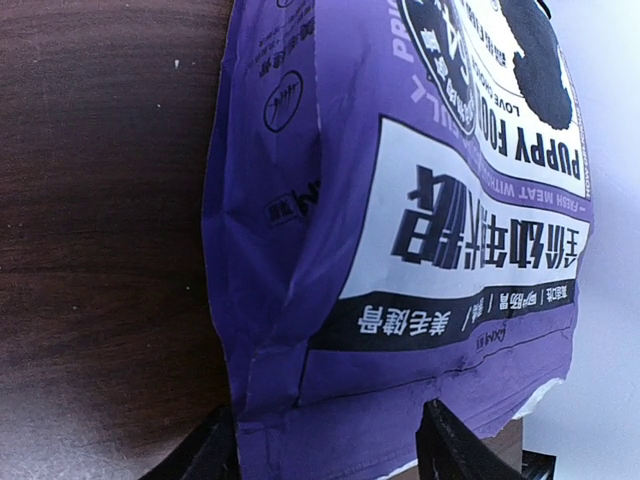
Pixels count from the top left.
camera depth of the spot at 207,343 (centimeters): 13.0
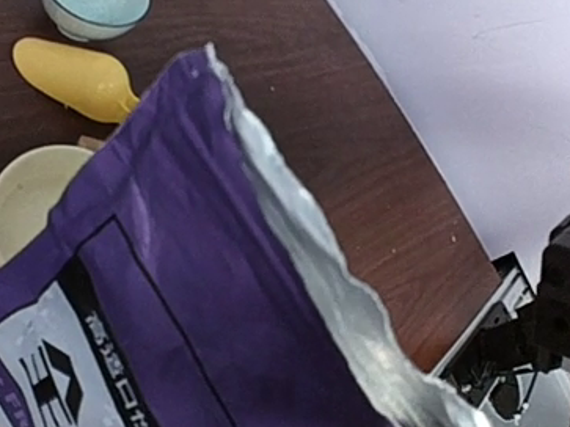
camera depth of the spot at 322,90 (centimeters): 69.3
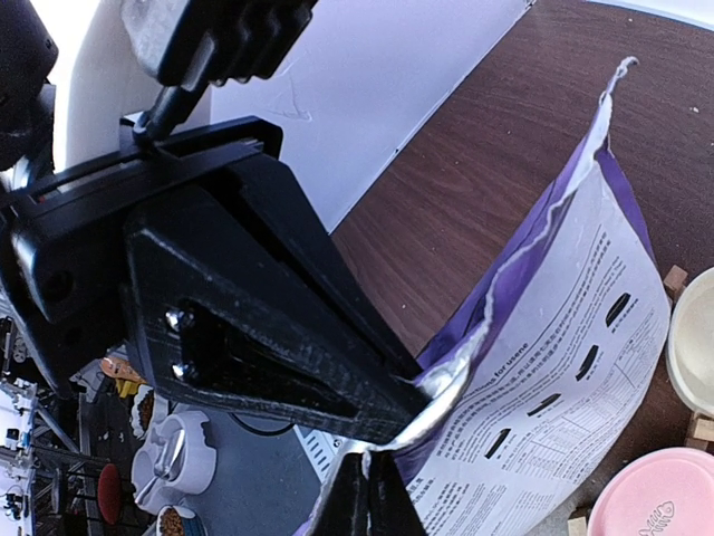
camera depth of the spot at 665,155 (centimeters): 31.9
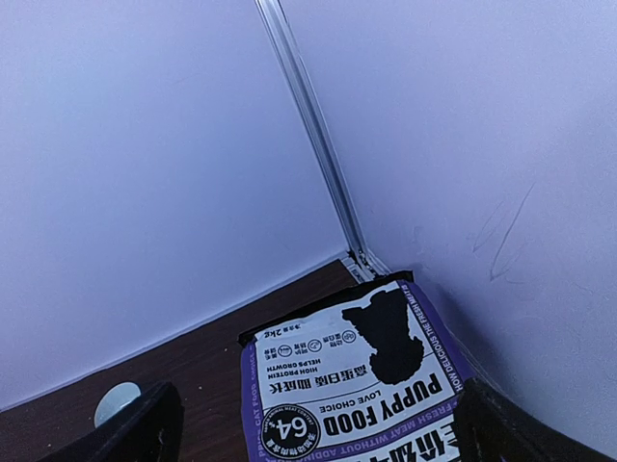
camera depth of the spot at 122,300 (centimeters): 58.2
